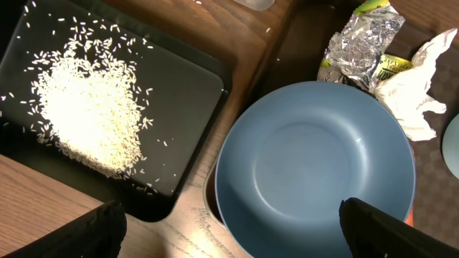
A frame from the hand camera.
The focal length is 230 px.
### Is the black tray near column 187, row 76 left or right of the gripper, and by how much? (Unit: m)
left by 0.051

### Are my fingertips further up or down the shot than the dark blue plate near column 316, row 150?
down

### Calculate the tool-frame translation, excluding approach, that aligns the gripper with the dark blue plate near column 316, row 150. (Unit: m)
right by 0.102, down by 0.072

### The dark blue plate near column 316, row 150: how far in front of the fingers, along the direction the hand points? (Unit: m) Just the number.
0.167

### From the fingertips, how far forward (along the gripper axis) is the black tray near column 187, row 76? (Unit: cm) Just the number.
20.0

